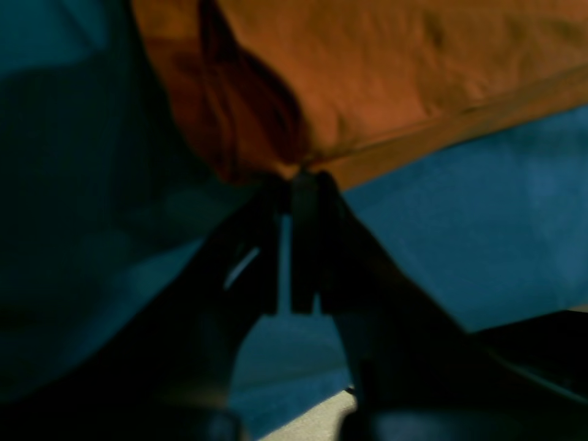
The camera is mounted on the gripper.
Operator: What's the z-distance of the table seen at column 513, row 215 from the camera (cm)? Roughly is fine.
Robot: 21
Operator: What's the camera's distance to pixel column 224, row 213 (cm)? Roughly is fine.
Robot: 15
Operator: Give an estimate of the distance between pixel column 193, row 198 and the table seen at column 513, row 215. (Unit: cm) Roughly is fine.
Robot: 20
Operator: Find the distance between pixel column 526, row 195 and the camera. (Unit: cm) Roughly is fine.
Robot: 22
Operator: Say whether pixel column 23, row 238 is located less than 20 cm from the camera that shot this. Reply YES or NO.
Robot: YES.
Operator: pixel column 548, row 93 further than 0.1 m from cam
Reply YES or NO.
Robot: YES.
